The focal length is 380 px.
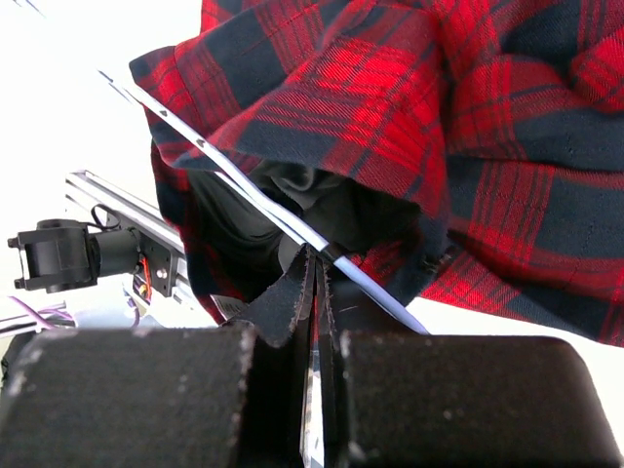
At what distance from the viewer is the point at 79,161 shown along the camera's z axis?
675 mm

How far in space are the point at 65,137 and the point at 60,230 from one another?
1.024 feet

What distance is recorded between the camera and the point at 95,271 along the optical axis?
0.470m

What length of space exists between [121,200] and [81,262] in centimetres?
15.9

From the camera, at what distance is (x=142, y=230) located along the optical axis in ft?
1.718

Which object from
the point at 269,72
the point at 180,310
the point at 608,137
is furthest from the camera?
the point at 180,310

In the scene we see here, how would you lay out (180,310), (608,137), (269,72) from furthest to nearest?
(180,310)
(269,72)
(608,137)

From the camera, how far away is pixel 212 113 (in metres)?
0.241

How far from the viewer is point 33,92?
1.958ft

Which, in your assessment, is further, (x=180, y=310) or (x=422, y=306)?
(x=180, y=310)

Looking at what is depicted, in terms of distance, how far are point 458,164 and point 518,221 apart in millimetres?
46

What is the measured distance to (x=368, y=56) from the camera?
6.45 inches

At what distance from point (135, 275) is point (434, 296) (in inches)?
17.26

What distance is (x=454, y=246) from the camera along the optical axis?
0.234 m

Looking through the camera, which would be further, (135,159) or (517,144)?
(135,159)

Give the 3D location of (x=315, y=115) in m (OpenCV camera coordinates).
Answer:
(-0.002, -0.043, 0.145)

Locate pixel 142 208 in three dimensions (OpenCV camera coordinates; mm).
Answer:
(-260, -28, 539)

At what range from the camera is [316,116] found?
0.473 feet

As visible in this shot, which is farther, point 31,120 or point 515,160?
point 31,120

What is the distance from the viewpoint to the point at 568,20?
17.6 cm

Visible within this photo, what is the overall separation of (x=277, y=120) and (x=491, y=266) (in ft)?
0.519

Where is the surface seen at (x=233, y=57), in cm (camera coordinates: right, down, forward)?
(-5.5, -10.6, 23.4)

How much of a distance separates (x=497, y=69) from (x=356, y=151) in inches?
3.71
